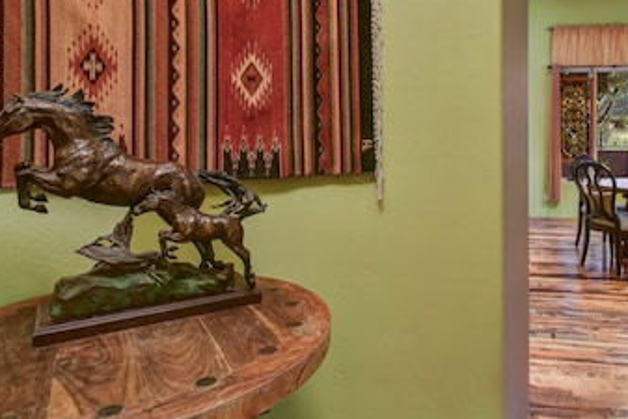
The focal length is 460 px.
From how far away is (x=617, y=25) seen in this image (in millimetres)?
5019

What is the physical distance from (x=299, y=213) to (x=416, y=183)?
16.1 inches

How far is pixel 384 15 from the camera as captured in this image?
4.65ft

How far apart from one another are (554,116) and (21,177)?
5.96 m

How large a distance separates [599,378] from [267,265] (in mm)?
1664

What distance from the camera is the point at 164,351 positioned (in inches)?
37.6

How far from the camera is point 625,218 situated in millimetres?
3493

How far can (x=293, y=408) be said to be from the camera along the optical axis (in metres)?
1.73

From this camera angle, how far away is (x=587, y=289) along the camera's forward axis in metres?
3.24

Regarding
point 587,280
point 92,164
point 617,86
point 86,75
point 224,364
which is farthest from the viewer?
point 617,86

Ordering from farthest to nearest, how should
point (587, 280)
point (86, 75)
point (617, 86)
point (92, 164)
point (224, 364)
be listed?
point (617, 86), point (587, 280), point (86, 75), point (92, 164), point (224, 364)

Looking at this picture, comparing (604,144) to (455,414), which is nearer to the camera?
(455,414)

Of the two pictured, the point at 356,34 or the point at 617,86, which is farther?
the point at 617,86

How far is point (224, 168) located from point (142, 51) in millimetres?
417

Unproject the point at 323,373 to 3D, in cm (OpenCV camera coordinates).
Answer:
(6, 54, 168)

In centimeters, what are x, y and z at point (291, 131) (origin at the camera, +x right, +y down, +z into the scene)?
(-6, -26, 152)

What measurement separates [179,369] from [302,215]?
2.59ft

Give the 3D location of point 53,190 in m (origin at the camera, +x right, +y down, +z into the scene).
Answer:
(-0.52, -0.05, 1.09)

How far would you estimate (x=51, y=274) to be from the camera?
1.47 meters

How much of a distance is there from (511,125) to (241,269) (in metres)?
1.05

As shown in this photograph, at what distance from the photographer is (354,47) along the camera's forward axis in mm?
1446

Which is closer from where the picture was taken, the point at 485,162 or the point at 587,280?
the point at 485,162

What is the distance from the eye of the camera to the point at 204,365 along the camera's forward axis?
884 millimetres
